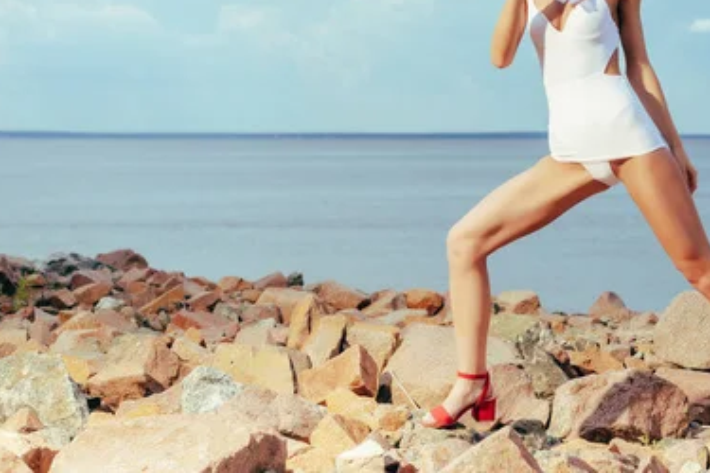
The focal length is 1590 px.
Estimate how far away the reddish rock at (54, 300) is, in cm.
1225.8
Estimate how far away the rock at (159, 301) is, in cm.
1187.5
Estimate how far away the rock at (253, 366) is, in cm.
759.4
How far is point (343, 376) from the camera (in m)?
7.27
